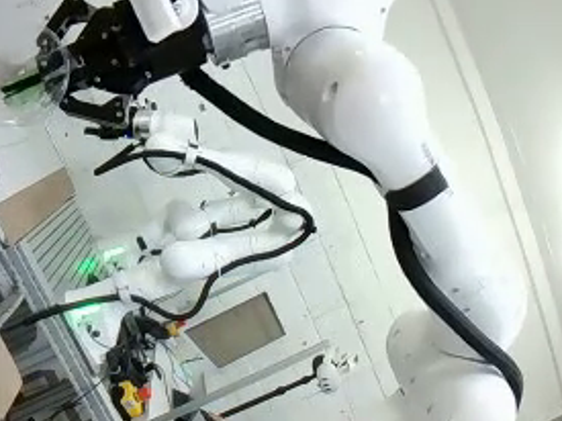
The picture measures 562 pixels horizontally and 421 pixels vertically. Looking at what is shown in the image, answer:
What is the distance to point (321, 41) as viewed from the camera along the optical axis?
2.041ft

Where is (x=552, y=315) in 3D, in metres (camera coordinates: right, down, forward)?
(1.437, 0.527, 3.712)

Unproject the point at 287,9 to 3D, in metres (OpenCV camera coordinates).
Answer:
(0.008, -0.170, 0.615)

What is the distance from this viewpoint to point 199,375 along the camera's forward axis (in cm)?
297.0

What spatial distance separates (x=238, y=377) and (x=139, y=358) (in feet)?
4.13

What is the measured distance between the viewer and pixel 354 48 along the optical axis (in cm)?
61.0

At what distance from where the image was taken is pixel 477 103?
3.59 metres

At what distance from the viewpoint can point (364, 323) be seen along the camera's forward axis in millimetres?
3680

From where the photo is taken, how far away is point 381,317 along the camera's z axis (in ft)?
12.08

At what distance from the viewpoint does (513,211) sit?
3.69 m

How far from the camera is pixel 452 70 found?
11.880 feet

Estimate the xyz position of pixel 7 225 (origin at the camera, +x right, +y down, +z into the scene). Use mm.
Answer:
(-688, 33, 1788)

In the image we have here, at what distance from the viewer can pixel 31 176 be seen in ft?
7.39

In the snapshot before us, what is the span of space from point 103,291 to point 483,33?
84.51 inches

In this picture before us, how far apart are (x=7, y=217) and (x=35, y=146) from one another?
2.382ft

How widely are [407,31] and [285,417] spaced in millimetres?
1969
